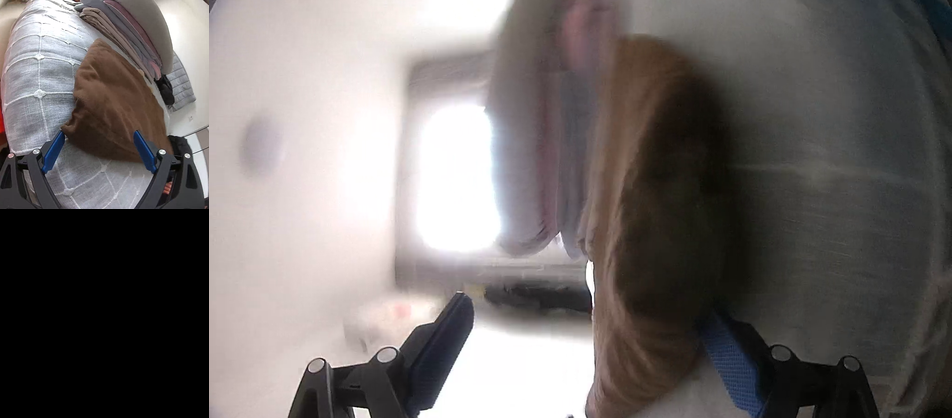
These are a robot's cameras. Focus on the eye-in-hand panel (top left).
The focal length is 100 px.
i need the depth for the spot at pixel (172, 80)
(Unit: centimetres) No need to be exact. Roughly 157 cm.
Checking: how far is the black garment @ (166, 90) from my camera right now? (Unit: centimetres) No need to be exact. Roughly 115 cm.
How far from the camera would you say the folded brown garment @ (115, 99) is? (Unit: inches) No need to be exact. Roughly 8 in.
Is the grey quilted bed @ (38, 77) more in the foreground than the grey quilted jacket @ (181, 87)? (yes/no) Yes.
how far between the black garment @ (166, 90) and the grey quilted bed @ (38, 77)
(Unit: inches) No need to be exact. Roughly 55 in.
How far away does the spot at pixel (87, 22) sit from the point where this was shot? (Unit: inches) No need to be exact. Roughly 17 in.
